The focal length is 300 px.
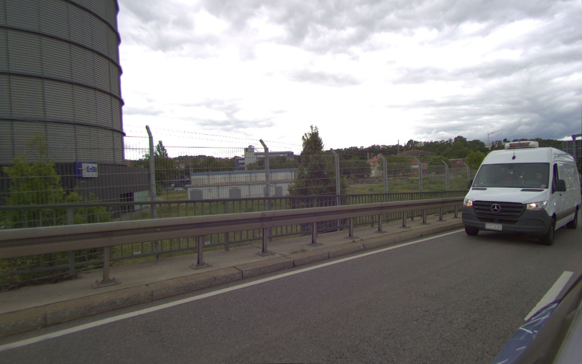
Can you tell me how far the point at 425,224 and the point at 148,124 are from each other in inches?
330

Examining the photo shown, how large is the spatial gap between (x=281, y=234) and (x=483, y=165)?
56.4 feet

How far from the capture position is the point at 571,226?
10.4 m

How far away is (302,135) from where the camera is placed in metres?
11.7

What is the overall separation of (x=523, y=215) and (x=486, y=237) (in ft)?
3.73

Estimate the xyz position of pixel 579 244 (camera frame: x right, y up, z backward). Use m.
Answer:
(7.21, -1.57, -7.42)

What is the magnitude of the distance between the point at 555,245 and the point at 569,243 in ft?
2.33

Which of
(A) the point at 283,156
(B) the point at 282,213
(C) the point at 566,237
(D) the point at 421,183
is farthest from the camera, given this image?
(D) the point at 421,183

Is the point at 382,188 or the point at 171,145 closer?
the point at 171,145

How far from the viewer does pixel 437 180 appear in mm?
12683

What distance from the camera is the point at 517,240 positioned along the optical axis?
7.87 meters

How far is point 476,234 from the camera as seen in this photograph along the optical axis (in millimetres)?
8677

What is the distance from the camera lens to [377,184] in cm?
984

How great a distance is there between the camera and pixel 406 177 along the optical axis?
36.2 ft

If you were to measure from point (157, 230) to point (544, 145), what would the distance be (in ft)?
110

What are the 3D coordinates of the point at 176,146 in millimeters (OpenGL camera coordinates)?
(-2051, 563, -5576)

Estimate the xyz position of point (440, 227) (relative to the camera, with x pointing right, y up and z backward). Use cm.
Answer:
(476, -148, -932)

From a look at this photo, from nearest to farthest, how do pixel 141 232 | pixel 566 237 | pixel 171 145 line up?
pixel 171 145, pixel 566 237, pixel 141 232

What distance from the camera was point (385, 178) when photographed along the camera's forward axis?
33.4 feet

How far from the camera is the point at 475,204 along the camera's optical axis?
327 inches

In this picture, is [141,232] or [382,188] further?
[141,232]

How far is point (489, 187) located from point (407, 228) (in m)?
2.47

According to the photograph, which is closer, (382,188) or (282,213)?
(282,213)
